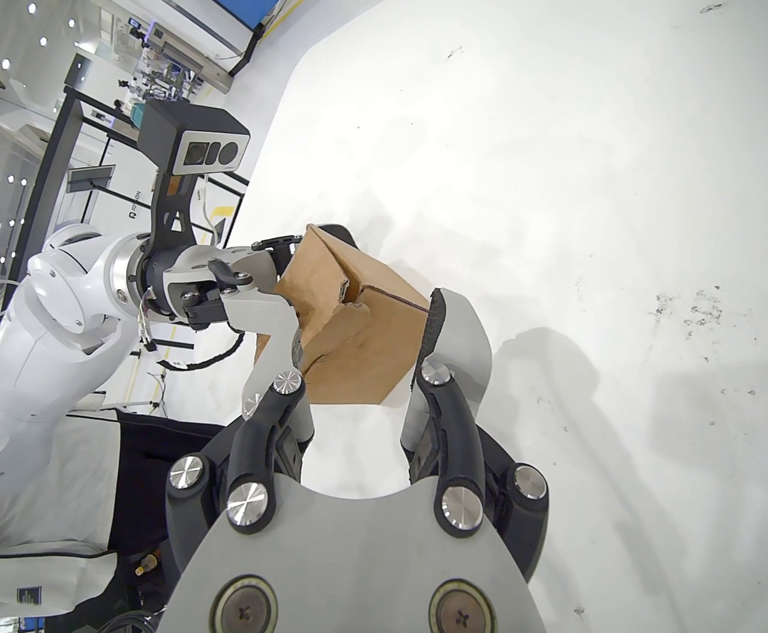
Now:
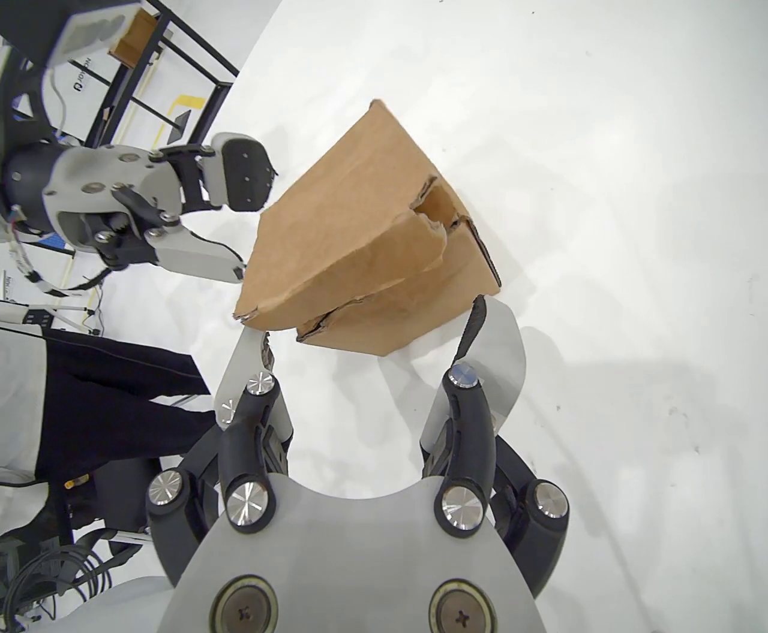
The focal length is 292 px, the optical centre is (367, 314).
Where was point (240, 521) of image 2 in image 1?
on the gripper
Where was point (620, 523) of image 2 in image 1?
hidden
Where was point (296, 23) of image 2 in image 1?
[280, 151]
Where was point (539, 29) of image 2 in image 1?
[420, 128]
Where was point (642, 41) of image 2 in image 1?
[481, 118]
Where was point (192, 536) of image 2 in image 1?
on the gripper
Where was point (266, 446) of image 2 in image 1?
on the gripper
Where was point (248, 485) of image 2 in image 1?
on the gripper
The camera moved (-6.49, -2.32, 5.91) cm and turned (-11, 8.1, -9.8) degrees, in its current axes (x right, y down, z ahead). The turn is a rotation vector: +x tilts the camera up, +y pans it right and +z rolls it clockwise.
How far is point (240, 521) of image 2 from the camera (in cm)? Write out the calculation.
Same point in image 1: it moves with the camera, so can't triangulate
Depth ~ 5.5 cm
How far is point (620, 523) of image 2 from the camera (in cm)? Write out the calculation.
Same point in image 1: hidden, so can't triangulate
Depth ~ 11.4 cm
